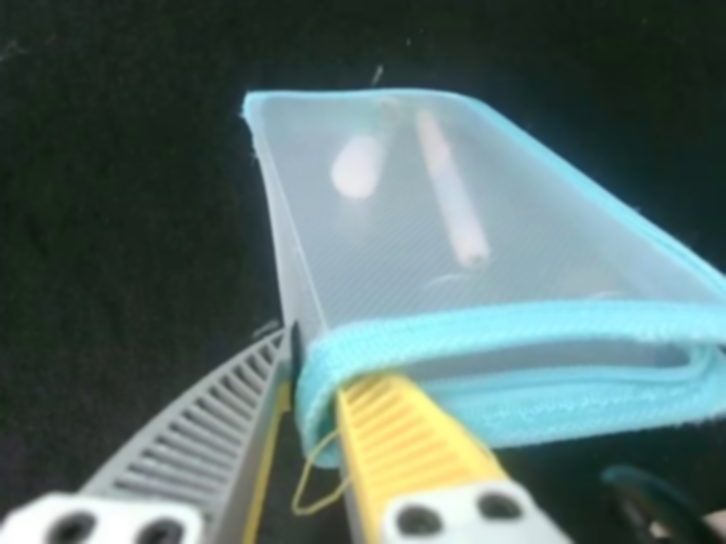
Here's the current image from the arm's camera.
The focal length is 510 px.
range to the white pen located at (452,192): 22.8 centimeters
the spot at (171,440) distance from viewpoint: 9.0 centimeters
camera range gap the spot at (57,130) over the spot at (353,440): 19.5 centimeters
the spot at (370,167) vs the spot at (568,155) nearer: the spot at (370,167)
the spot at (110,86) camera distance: 28.6 centimeters
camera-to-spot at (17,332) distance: 29.4 centimeters
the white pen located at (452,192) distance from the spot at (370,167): 4.0 centimeters
